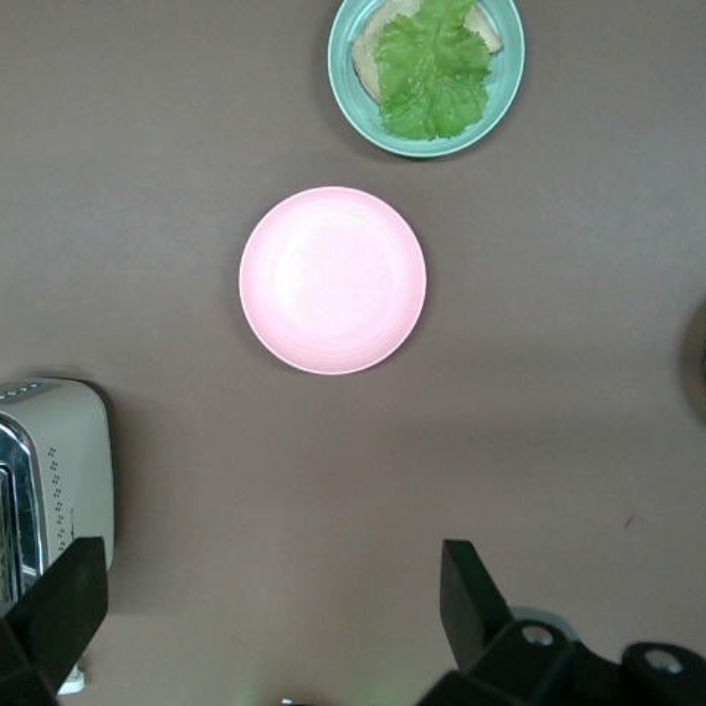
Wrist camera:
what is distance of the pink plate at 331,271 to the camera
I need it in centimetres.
Somewhere near 63.0 cm.
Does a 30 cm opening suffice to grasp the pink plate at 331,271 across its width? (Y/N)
Y
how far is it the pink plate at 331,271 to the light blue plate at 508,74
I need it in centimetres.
~26.9 cm
